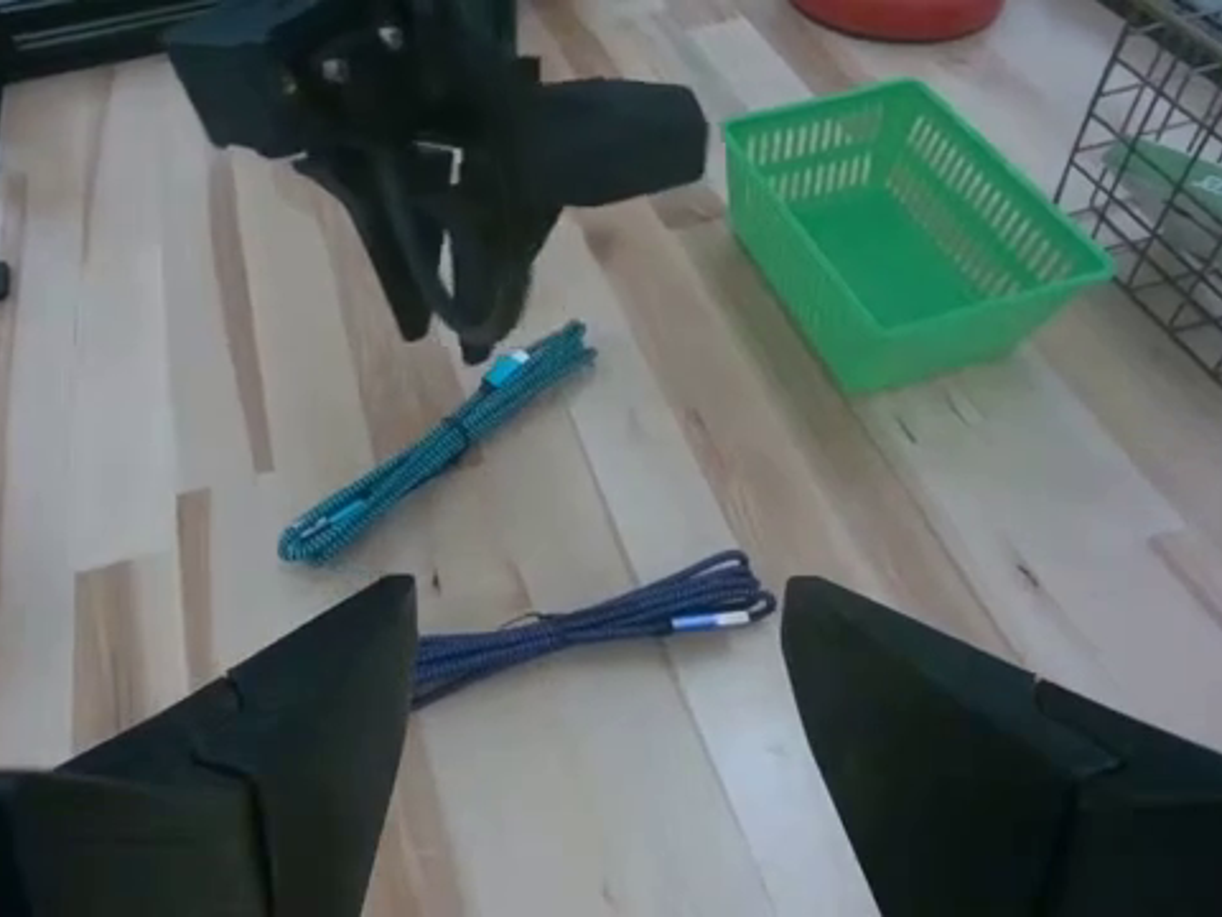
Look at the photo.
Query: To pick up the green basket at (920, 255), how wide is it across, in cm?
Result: Approx. 11.8 centimeters.
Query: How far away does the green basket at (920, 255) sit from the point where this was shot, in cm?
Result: Approx. 41.9 centimeters.
